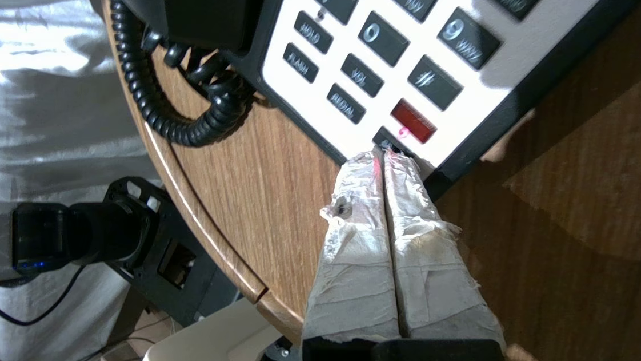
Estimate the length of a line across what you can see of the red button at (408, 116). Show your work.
Actual size ≈ 1.5 cm
Edge pixels: (396, 106), (431, 137)
Size in pixels = √((431 - 396)² + (137 - 106)²) = 47 px
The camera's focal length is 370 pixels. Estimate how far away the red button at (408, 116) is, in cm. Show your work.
Depth = focal length × actual size / size in pixels = 370 × 1.5 / 47 = 11.8 cm
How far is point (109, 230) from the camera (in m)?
0.490
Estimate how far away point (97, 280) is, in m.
0.911
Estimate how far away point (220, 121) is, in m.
0.187
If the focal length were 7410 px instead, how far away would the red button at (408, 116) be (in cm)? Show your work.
Depth = focal length × actual size / size in pixels = 7410 × 1.5 / 47 = 236.5 cm
